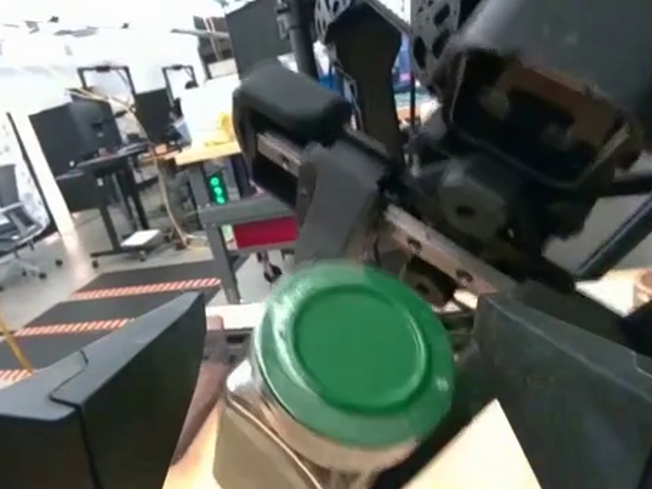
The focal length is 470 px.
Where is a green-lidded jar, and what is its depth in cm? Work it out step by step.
Location: (349, 351)
Endpoints: (317, 265), (391, 464)
Apparent size = √((391 − 317)² + (464 − 265)²) = 212 px
Actual size ≈ 4.5 cm
Depth = focal length × actual size / apparent size = 470 × 4.5 / 212 = 10.0 cm
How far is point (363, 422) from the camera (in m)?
0.090
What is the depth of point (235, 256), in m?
2.657
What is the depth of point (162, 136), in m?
4.797
